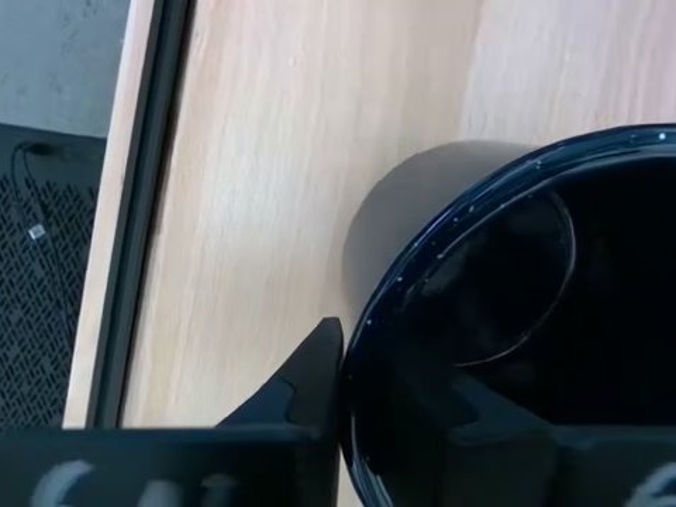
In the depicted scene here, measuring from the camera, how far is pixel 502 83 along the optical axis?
6.63 inches

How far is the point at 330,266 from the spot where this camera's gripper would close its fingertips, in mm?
66

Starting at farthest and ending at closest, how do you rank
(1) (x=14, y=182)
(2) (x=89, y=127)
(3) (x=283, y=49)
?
(2) (x=89, y=127) > (1) (x=14, y=182) > (3) (x=283, y=49)

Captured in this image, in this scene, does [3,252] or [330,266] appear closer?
[330,266]

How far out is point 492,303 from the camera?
0.536 feet

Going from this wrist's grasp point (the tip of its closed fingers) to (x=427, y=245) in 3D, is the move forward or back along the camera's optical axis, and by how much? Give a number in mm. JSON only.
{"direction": "back", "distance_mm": 26}

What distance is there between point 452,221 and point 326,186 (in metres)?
0.093

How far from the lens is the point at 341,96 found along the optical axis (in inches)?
6.63

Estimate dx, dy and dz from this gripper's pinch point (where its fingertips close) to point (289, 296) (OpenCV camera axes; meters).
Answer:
(-0.022, -0.004, 0.065)

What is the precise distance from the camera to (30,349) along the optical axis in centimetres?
57.4

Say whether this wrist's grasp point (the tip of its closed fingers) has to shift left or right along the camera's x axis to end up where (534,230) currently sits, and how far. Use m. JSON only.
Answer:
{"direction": "right", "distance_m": 0.063}

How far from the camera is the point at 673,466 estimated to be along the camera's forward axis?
1.46 inches

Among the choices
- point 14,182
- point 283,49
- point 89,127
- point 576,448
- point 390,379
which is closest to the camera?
point 576,448

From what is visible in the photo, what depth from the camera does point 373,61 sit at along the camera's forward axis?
0.168 metres

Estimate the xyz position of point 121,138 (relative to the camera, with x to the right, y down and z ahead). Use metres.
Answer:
(-0.149, -0.079, 0.305)

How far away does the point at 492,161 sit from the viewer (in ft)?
0.560

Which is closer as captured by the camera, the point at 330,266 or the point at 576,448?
the point at 576,448

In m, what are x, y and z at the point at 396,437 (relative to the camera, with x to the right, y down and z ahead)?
(0.010, 0.032, 0.079)

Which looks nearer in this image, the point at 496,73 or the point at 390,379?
the point at 390,379

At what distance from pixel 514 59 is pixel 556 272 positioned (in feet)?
0.254

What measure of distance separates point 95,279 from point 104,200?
5.6 cm

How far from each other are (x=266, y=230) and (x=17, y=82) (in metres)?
1.234

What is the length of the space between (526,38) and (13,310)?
0.656 meters

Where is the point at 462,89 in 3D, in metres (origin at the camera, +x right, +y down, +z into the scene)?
(0.045, -0.059, 0.168)

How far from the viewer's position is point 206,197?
0.171 m

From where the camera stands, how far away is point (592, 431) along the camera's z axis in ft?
0.119

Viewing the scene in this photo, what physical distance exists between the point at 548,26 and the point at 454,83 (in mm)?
38
